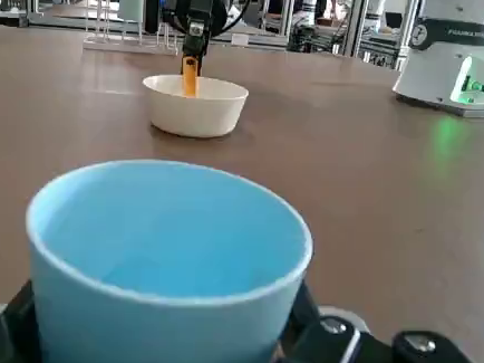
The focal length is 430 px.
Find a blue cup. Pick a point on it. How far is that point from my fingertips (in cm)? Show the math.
Where the fingertips would meet: at (174, 272), depth ≈ 15.6 cm
Blue cup: at (168, 265), depth ≈ 15.7 cm
Ahead = object depth - fingertip depth = 15.7 - 15.6 = 0.1 cm
Right of the fingertips ≈ -0.2 cm
Down from the fingertips ≈ -0.2 cm
Distance = √(ahead² + right² + down²) = √(0.1² + (-0.2)² + (-0.2)²) = 0.3 cm
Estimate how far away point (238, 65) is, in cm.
99.5
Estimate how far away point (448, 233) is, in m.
0.310
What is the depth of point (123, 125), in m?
0.478
